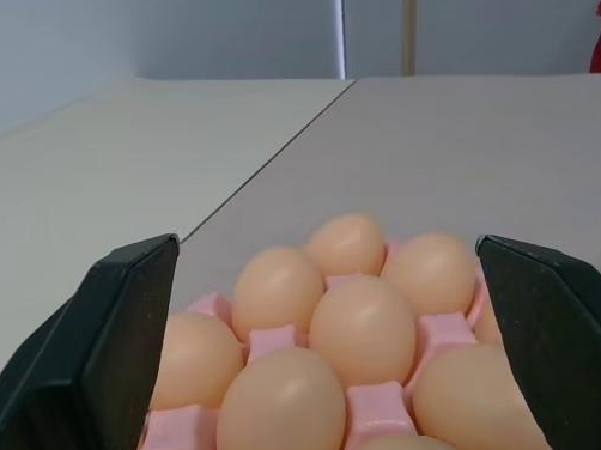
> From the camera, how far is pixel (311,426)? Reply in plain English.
The estimated depth of pixel (311,426) from the camera is 135 mm.
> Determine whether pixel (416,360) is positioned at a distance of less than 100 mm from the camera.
No
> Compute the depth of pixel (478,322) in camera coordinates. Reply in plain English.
Looking through the camera, pixel (478,322) is about 179 mm away.
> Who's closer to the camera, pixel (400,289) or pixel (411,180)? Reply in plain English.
Between pixel (400,289) and pixel (411,180), the lens is nearest to pixel (400,289).
